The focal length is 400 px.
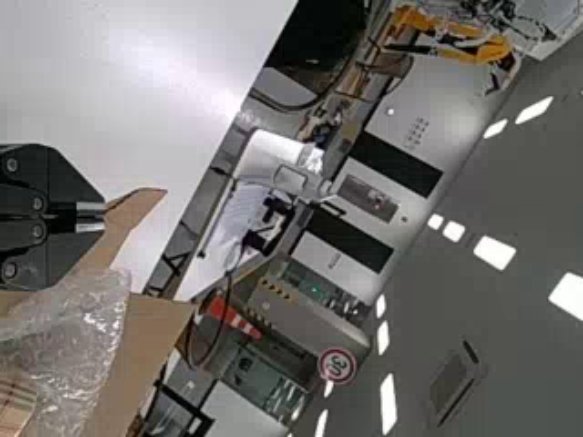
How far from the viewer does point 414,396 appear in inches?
185.64

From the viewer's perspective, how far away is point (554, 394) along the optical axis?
2657 millimetres

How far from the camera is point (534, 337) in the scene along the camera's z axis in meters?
3.228

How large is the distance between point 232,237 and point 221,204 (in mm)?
285

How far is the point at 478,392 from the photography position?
11.525 ft

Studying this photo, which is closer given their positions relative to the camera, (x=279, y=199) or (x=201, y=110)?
(x=201, y=110)

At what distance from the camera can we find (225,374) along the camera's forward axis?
10515 mm

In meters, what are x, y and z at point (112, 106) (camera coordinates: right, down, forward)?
(-0.153, -0.096, 0.324)

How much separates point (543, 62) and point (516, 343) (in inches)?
265.90

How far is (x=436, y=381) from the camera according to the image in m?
4.395

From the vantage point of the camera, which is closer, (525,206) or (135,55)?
(135,55)

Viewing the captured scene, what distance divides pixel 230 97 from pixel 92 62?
0.234 m

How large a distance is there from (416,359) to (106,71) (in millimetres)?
5732

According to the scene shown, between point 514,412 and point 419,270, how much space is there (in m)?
5.098

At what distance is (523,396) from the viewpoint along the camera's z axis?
9.633 ft

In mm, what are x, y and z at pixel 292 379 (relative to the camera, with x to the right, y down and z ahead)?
(5, 4259, 10420)

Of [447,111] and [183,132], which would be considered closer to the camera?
[183,132]

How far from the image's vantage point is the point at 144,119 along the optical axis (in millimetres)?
372

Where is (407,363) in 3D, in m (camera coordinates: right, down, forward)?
(1.583, 2.003, 5.561)

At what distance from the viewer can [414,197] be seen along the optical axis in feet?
32.334

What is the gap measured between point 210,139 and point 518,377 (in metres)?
3.440

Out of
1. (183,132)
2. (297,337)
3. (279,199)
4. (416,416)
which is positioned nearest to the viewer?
(183,132)

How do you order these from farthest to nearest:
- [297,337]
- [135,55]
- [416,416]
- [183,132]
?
[297,337] → [416,416] → [183,132] → [135,55]
